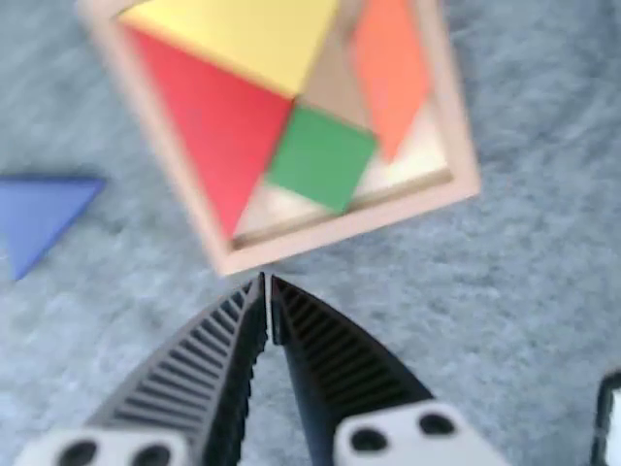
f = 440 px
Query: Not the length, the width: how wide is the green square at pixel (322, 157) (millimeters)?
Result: 35 millimeters
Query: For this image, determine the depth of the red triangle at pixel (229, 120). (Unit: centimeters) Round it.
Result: 17 centimeters
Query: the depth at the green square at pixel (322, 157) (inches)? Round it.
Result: 7 inches
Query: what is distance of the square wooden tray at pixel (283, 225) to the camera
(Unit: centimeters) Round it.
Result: 19 centimeters
